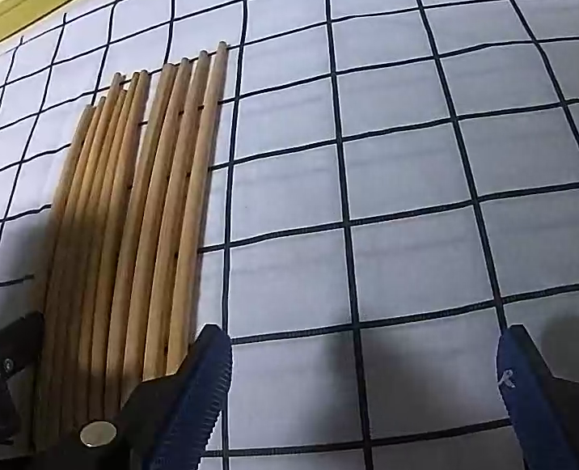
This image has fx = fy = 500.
Okay, how far behind the spot at (399, 37) does the spot at (131, 87) sit?
Answer: 3.9 cm
Estimate the distance between the camera and the spot at (465, 405).
Answer: 13.8 cm
Does the spot at (416, 445) lie beyond 7 cm of the camera?
Answer: yep
Which object, the spot at (186, 186) or the spot at (529, 130), has more distance to the camera?
Answer: the spot at (186, 186)
If I'm looking through this camera, how far away is the spot at (375, 352)?
Answer: 15.5 cm
